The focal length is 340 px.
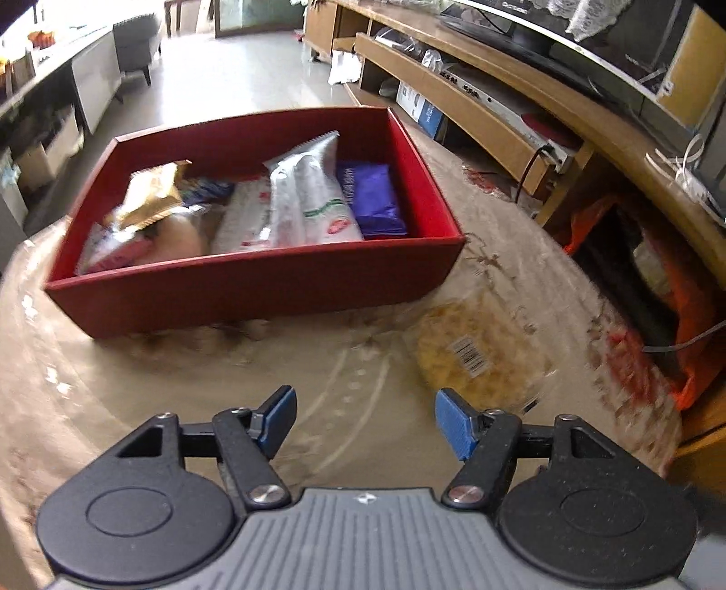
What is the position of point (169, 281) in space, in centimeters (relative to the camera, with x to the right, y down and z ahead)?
(-11.2, -2.0, 16.9)

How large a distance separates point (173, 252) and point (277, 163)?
0.115 metres

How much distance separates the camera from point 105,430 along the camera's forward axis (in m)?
0.168

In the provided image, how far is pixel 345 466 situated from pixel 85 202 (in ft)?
0.895

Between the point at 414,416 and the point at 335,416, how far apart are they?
5.1 centimetres

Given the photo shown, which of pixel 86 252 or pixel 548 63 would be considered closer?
pixel 86 252

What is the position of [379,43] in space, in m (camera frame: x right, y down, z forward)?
(0.030, -0.625, 0.589)

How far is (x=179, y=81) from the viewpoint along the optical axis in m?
1.078

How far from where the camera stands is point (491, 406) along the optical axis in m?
0.193

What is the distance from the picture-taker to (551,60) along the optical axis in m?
0.506

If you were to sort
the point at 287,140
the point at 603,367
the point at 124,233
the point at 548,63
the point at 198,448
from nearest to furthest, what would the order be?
the point at 198,448 → the point at 124,233 → the point at 603,367 → the point at 287,140 → the point at 548,63

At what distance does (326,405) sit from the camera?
0.674ft

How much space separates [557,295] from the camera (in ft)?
0.914

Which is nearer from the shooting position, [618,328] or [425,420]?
[425,420]

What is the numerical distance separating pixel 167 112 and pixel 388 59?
2.772 ft

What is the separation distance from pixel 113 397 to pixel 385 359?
195 mm

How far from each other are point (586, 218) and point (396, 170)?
29.5cm

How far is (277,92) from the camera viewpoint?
40.07 inches

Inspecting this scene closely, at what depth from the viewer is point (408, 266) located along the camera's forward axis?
0.208 m

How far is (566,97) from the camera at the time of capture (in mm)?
340

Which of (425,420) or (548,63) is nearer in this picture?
(425,420)

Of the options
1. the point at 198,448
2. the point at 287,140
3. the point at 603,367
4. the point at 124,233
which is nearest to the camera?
the point at 198,448

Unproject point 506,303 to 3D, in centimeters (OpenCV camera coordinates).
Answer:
(11.6, -1.0, 26.5)
